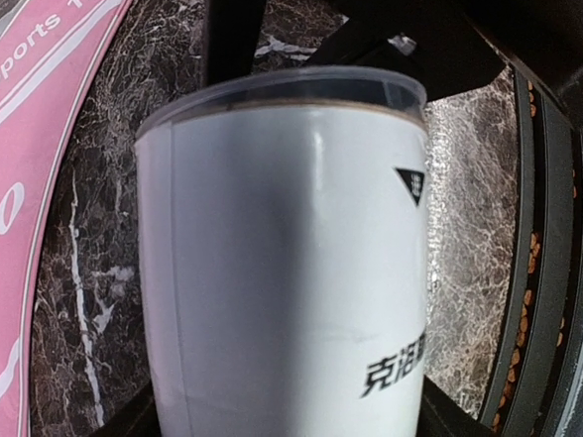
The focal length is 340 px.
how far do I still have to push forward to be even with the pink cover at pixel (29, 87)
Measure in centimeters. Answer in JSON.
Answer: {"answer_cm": 13.3}
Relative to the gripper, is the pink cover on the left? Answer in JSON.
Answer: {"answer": true}
